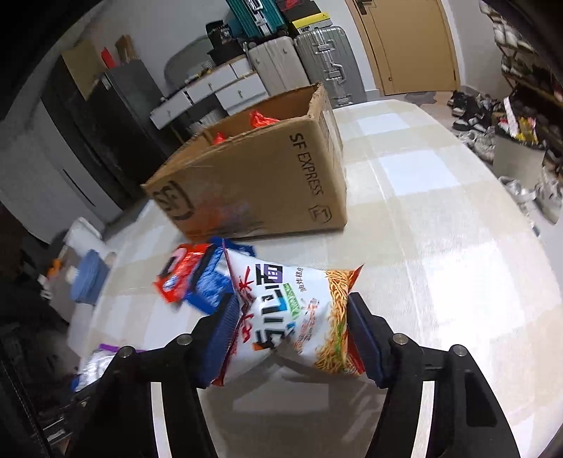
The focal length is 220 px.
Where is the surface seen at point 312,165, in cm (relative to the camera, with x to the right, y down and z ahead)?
(1.6, -5.8, 15.3)

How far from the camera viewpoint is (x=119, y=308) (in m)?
0.28

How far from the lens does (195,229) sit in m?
0.26

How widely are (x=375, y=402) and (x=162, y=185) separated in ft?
0.92

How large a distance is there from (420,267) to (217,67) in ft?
6.22

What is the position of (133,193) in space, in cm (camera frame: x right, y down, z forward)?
(-210.8, -67.1, 228.3)

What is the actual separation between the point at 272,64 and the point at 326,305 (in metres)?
1.75

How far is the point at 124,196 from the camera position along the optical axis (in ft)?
7.69

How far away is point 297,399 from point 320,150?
0.18m

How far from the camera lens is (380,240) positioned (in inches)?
7.26

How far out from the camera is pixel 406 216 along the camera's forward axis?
0.19 metres

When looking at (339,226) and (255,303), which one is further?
(339,226)

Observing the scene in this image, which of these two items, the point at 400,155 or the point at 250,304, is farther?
the point at 400,155

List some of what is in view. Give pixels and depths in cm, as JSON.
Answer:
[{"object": "noodle bag", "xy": [296, 314], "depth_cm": 10.5}]

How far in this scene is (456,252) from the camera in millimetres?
145

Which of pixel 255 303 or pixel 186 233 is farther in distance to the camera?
pixel 186 233

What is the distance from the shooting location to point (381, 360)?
2.59 inches

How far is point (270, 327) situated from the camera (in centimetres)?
10.1
